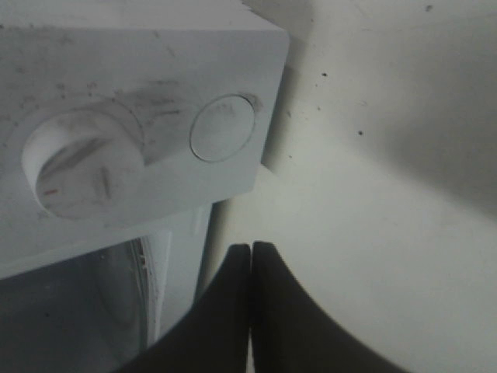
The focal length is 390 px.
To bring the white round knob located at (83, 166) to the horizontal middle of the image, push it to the right.
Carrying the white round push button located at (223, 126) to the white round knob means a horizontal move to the left in the frame.
